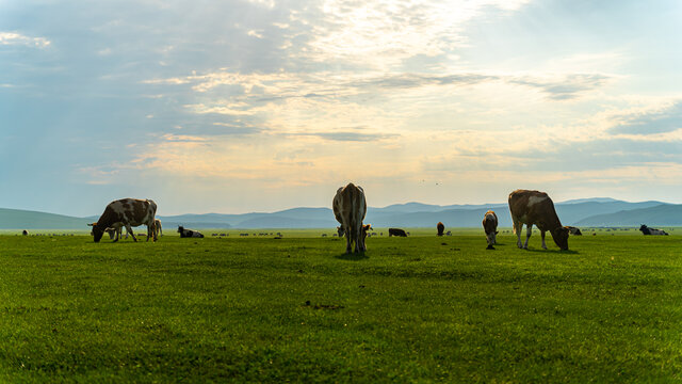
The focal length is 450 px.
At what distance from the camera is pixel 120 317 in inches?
447

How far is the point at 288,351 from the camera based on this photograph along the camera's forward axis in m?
8.95

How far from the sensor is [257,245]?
114 ft

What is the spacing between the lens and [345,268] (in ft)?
66.5

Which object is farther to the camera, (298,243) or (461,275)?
(298,243)

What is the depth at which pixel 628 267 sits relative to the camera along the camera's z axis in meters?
19.8

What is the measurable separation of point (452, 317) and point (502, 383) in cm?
381

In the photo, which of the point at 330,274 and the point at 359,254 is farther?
the point at 359,254

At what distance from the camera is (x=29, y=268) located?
774 inches

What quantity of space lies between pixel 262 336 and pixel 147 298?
554 cm

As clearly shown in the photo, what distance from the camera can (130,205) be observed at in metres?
41.2

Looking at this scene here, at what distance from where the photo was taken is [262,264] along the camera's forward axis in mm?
21734

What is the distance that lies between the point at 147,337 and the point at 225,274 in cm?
907

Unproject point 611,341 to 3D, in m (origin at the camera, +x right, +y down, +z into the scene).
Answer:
(5.87, 3.25, 9.84)

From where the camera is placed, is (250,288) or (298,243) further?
(298,243)

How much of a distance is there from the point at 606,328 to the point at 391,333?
5.25 metres

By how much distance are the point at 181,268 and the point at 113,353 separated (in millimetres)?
11683

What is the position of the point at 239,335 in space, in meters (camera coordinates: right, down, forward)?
(-2.22, 3.13, 9.89)

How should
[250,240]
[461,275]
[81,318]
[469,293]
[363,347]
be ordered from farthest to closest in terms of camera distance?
[250,240] > [461,275] > [469,293] > [81,318] > [363,347]

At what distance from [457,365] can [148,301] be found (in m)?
9.06

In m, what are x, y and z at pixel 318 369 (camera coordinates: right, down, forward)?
(-0.42, 3.23, 8.24)

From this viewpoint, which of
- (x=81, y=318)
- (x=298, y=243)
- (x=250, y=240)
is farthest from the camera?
(x=250, y=240)

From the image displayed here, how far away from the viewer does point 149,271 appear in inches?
763
